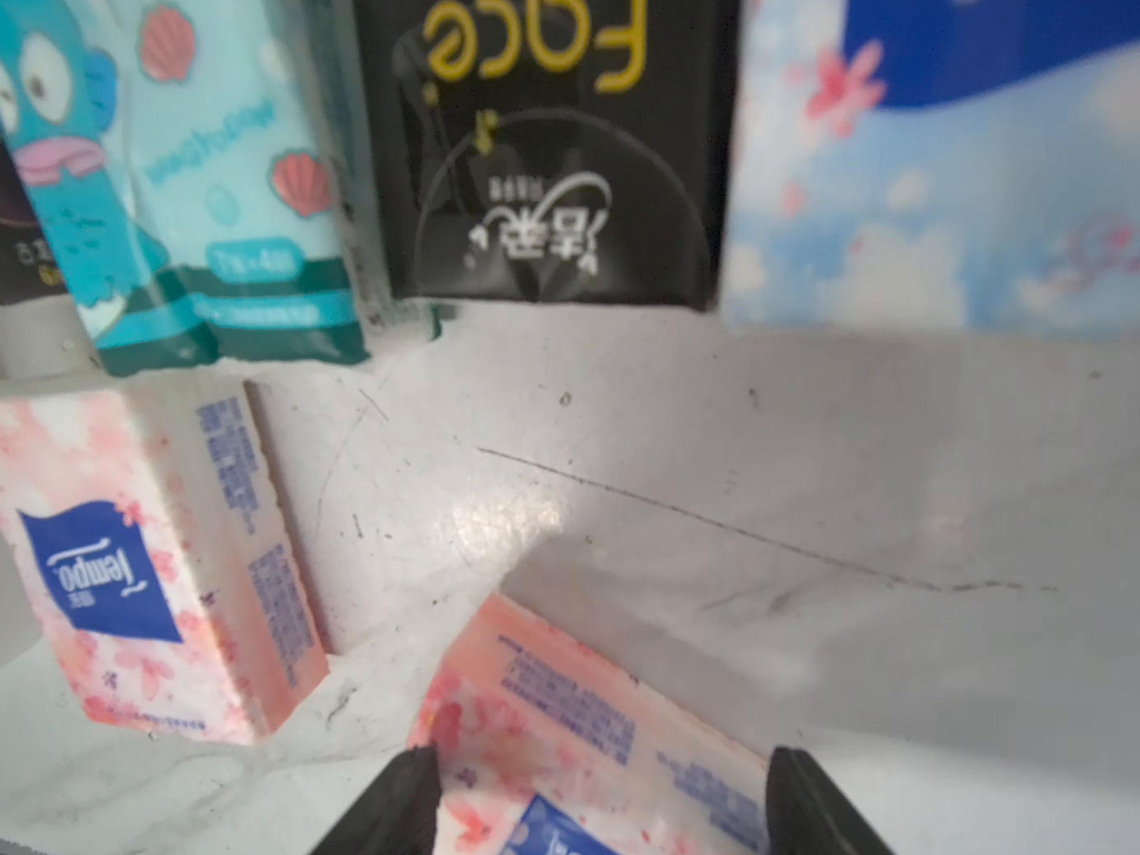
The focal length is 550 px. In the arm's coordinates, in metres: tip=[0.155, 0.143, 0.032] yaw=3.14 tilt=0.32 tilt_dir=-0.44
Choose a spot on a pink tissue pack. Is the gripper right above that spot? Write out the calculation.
Pink tissue pack: at (119, 472)
Going straight down, the gripper lands at: (607, 783)
Offset right in the picture ~ -0.090 m
Offset up in the picture ~ 0.046 m
Picture right, in the arm's axes = (cos(yaw), sin(yaw)) = (cos(3.14), sin(3.14)) = (-1.000, 0.002)
Picture up, in the arm's axes = (-sin(yaw), cos(yaw)) = (-0.002, -1.000)
Move = offset right * picture right + offset up * picture up = -0.090 * (-1.000, 0.002) + 0.046 * (-0.002, -1.000) = (0.090, -0.046) m
New position = tip + move = (0.155, 0.143) + (0.090, -0.046) = (0.245, 0.097) m
Length of the move = sqrt(0.090**2 + (-0.046)**2) = 0.101 m
Lined up (within 0.02 m)? 0.101 >= 0.02, so no
